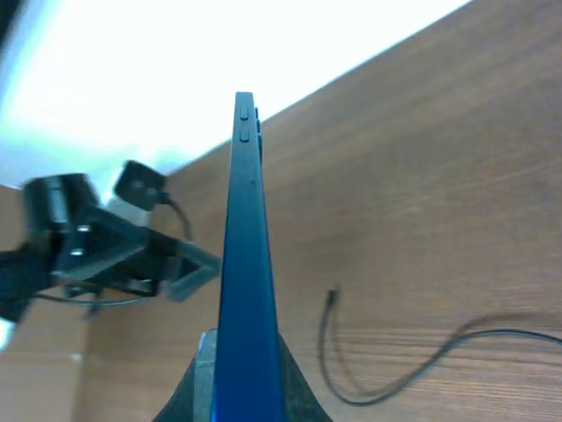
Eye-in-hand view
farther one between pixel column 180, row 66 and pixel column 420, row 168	pixel column 180, row 66
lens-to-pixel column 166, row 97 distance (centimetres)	64
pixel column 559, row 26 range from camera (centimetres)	41
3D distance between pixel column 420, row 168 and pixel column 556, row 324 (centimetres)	21
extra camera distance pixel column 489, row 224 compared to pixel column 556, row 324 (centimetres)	6
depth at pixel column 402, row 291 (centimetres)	44
